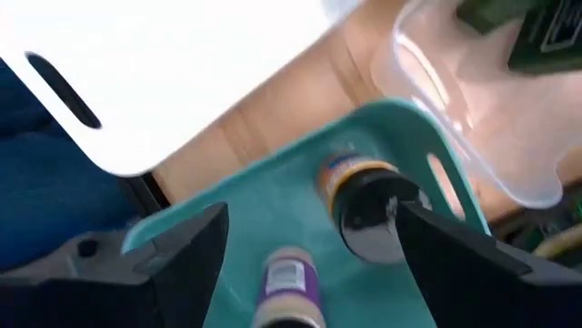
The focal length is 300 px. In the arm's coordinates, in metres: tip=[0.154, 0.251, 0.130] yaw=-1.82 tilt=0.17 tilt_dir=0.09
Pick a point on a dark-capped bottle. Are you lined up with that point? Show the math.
Dark-capped bottle: at (369, 209)
Spot straight below the gripper: (310, 153)
Error right in the picture ≈ 0.026 m
Error up in the picture ≈ -0.010 m
Picture right, in the arm's axes = (cos(yaw), sin(yaw)) = (cos(-1.82), sin(-1.82)) = (-0.247, -0.969)
Picture up, in the arm's axes = (-sin(yaw), cos(yaw)) = (0.969, -0.247)
Move = error right · picture right + error up · picture up = 0.026 · (-0.247, -0.969) + (-0.010) · (0.969, -0.247) = (-0.016, -0.023) m
Goal = tip + move = (0.154, 0.251) + (-0.016, -0.023) = (0.138, 0.228) m
Length of the move = √((-0.016)² + (-0.023)²) = 0.028 m
Lined up (within 0.02 m)? 0.028 ≥ 0.02, so no
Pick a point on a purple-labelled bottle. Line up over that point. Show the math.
Purple-labelled bottle: at (291, 284)
Spot straight below the gripper: (310, 153)
Error right in the picture ≈ -0.013 m
Error up in the picture ≈ -0.076 m
Picture right, in the arm's axes = (cos(yaw), sin(yaw)) = (cos(-1.82), sin(-1.82)) = (-0.247, -0.969)
Picture up, in the arm's axes = (-sin(yaw), cos(yaw)) = (0.969, -0.247)
Move = error right · picture right + error up · picture up = -0.013 · (-0.247, -0.969) + (-0.076) · (0.969, -0.247) = (-0.070, 0.031) m
Goal = tip + move = (0.154, 0.251) + (-0.070, 0.031) = (0.084, 0.282) m
Length of the move = √((-0.070)² + 0.031²) = 0.077 m
Lined up already (within 0.02 m)? 0.077 ≥ 0.02, so no
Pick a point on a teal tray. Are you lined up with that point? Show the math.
Teal tray: at (272, 210)
Spot straight below the gripper: (310, 153)
Error right in the picture ≈ -0.032 m
Error up in the picture ≈ -0.048 m
Picture right, in the arm's axes = (cos(yaw), sin(yaw)) = (cos(-1.82), sin(-1.82)) = (-0.247, -0.969)
Picture up, in the arm's axes = (-sin(yaw), cos(yaw)) = (0.969, -0.247)
Move = error right · picture right + error up · picture up = -0.032 · (-0.247, -0.969) + (-0.048) · (0.969, -0.247) = (-0.039, 0.043) m
Goal = tip + move = (0.154, 0.251) + (-0.039, 0.043) = (0.115, 0.294) m
Length of the move = √((-0.039)² + 0.043²) = 0.058 m
Lined up (within 0.02 m)? 0.058 ≥ 0.02, so no
